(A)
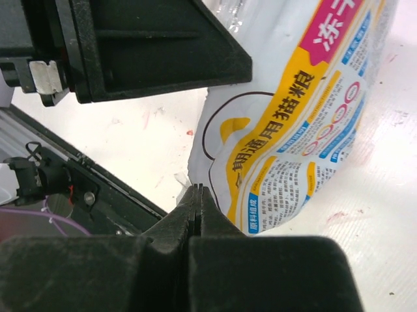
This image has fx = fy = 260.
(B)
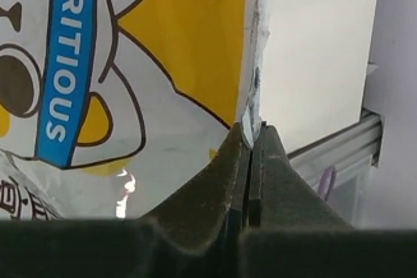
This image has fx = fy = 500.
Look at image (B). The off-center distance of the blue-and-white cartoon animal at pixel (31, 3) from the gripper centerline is 7.8 centimetres to the left.
